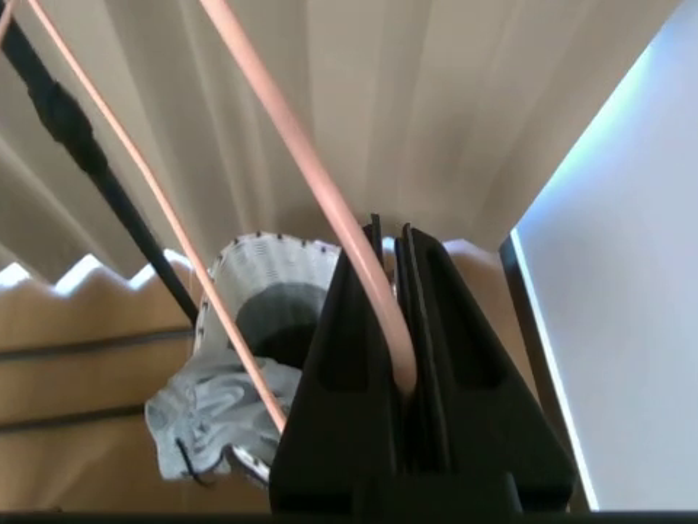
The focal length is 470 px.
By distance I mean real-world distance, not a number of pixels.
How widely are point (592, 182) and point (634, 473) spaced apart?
529 millimetres

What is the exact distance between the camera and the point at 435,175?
3.615 ft

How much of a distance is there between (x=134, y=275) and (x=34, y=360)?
0.266 meters

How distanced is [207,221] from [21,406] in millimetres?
536

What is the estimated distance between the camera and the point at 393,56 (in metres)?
0.756

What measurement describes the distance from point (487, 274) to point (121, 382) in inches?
36.01

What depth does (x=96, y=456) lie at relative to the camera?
0.962 m

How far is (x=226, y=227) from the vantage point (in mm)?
1099

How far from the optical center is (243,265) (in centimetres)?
80.0

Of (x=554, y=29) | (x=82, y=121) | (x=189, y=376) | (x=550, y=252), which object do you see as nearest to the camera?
(x=82, y=121)

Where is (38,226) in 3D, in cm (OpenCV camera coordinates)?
(-60.7, -7.0, 94.3)

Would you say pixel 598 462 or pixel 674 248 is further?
pixel 598 462

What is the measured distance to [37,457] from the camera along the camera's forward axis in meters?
0.952

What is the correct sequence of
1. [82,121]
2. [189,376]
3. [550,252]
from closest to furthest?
[82,121] → [189,376] → [550,252]

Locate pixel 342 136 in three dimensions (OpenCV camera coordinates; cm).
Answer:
(-1.0, -23.6, 89.9)

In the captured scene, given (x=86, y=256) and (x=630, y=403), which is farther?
(x=86, y=256)

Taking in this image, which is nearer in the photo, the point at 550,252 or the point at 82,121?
the point at 82,121

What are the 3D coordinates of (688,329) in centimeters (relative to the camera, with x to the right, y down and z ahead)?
(50.9, 10.1, 69.7)

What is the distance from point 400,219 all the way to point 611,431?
2.164 feet

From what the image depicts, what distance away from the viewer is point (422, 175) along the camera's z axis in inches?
42.78

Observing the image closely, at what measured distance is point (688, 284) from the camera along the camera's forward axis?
0.690m

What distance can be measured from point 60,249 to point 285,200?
495 millimetres

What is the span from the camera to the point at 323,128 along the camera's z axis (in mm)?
866
